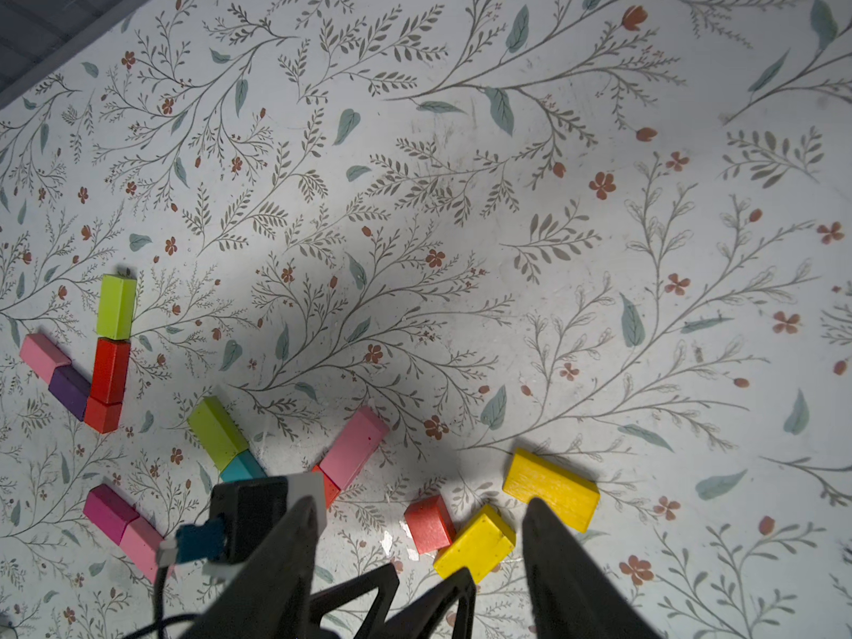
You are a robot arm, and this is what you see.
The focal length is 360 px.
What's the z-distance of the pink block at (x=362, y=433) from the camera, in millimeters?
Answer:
Roughly 291 mm.
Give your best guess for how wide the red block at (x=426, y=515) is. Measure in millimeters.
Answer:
33 mm
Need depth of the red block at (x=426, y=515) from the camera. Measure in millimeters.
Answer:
276 mm or so.
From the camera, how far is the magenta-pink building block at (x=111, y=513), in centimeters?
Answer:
Looks like 37.4 cm.
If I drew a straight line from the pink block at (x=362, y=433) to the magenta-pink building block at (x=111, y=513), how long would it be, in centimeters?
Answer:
Somewhere around 30.7 cm.
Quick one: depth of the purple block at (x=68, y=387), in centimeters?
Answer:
About 39.0 cm.
